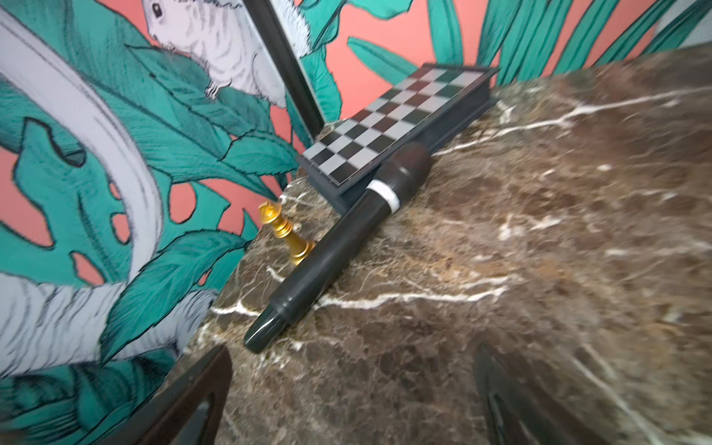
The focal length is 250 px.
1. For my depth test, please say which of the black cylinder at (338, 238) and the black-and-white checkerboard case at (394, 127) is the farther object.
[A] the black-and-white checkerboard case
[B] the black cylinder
[A] the black-and-white checkerboard case
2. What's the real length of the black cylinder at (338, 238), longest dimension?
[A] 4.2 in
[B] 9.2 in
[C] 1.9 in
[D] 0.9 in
[B] 9.2 in
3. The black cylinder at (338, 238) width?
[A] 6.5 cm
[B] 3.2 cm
[B] 3.2 cm
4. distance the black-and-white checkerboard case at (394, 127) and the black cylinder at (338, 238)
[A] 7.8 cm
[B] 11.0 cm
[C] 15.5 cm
[C] 15.5 cm
